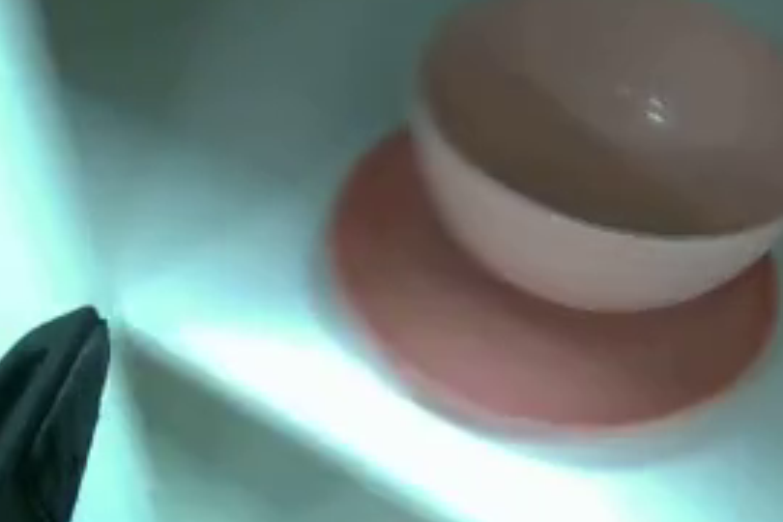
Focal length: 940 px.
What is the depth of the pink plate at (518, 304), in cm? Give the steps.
Real size ≈ 15.2 cm
Edges: (330, 240), (737, 379)
Apparent size = √((737 − 330)² + (379 − 240)²) = 430 px
Depth = focal length × real size ÷ apparent size = 940 × 15.2 ÷ 430 = 33.2 cm
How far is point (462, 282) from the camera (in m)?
0.334
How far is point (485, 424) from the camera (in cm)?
31.8
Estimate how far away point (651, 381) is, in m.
0.313
